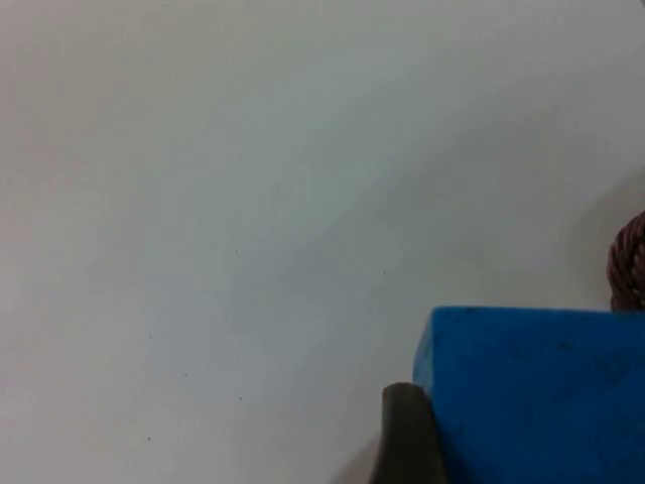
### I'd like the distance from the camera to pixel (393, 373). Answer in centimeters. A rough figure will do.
37 centimeters.

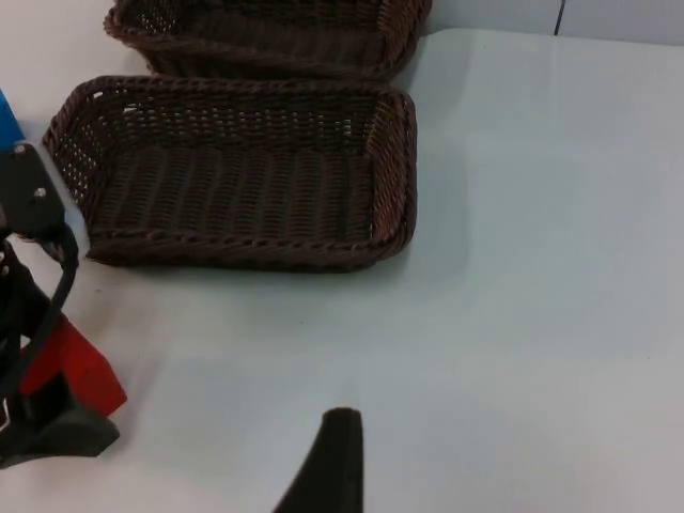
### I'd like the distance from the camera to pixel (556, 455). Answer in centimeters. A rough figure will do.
41 centimeters.

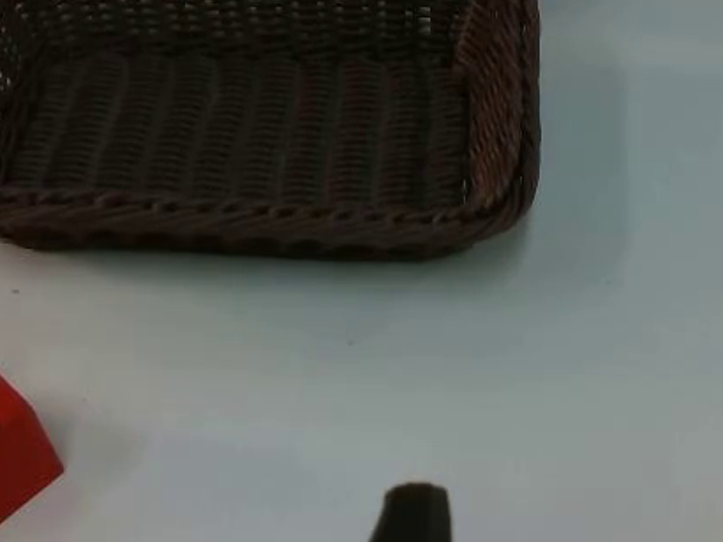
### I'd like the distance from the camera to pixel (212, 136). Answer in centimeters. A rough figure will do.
55 centimeters.

